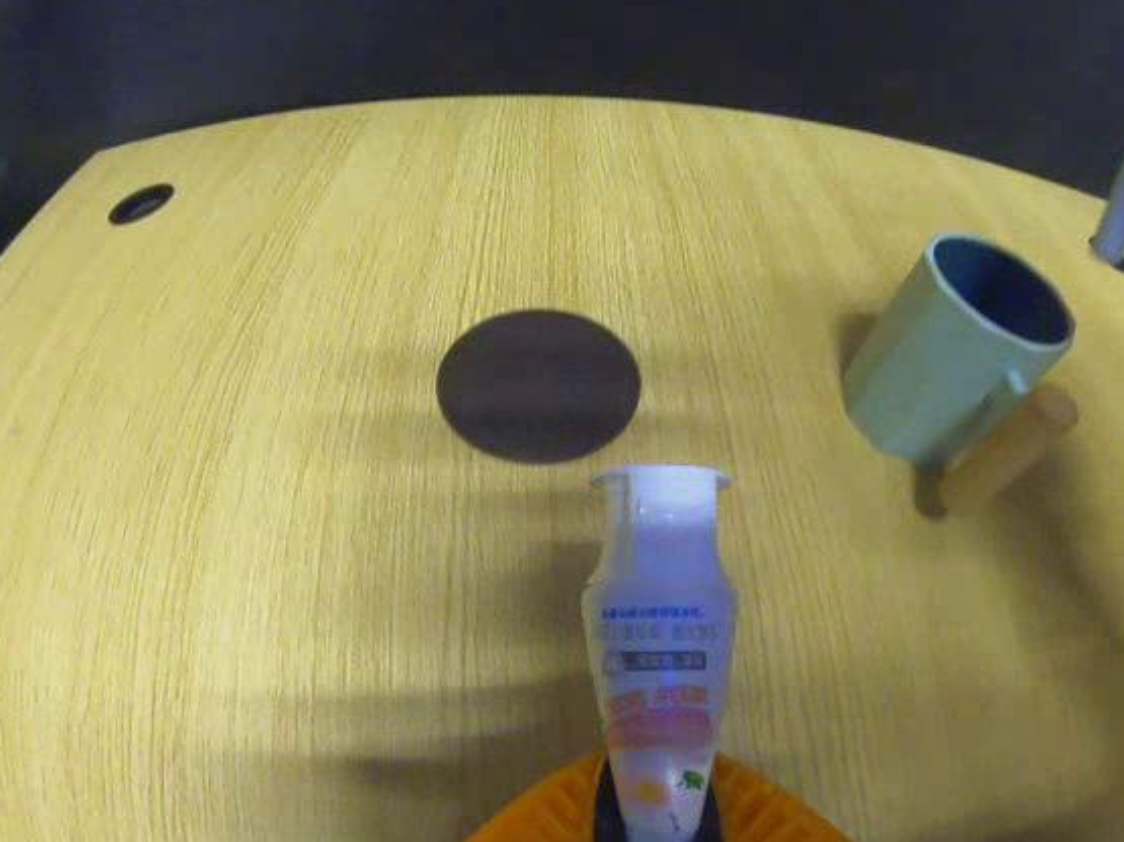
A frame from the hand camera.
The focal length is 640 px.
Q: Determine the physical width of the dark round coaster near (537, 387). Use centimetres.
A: 8.9 centimetres
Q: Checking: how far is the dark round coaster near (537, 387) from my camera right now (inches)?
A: 10.5 inches
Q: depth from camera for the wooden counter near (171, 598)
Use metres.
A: 0.187 metres
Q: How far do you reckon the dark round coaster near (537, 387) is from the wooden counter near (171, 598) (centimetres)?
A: 18.1 centimetres
